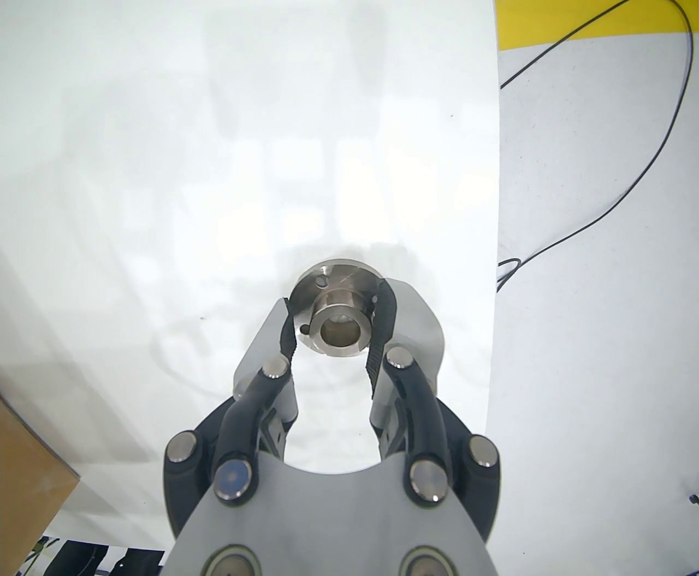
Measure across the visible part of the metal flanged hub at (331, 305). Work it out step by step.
Real span: about 4.2 cm
Edge pixels: (323, 353), (340, 259)
Span in the image = sqrt((340 - 323)^2 + (353 - 259)^2) = 96 px
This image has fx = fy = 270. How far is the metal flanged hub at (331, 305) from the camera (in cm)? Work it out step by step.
Distance = focal length * real span / span in the image = 270 * 4.2 / 96 = 11.8 cm
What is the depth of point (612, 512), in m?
1.24
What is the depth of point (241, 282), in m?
0.14
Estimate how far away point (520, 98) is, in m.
0.55
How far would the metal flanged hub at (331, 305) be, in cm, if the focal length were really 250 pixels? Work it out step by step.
Distance = focal length * real span / span in the image = 250 * 4.2 / 96 = 10.9 cm
